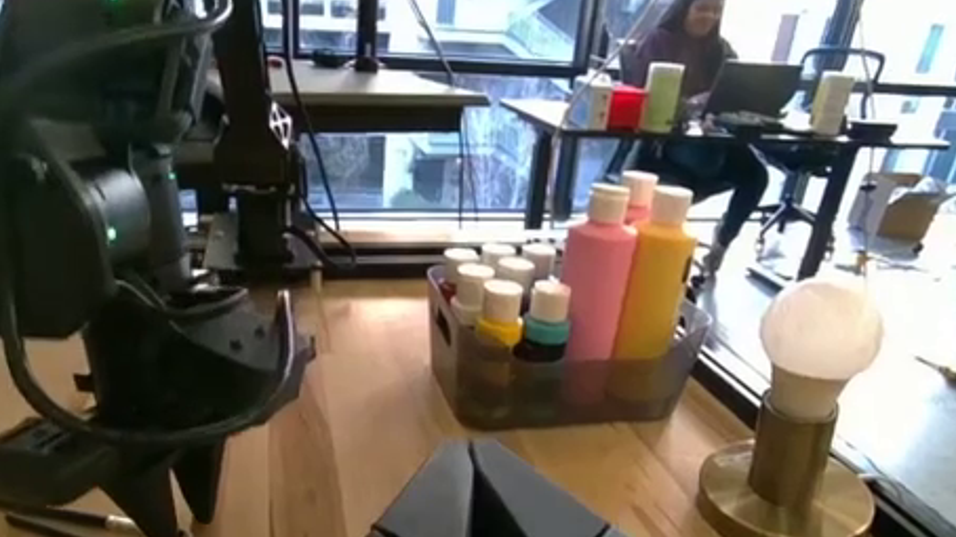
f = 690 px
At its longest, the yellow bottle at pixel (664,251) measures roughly 13cm.
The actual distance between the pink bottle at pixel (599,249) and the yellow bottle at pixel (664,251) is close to 5cm.
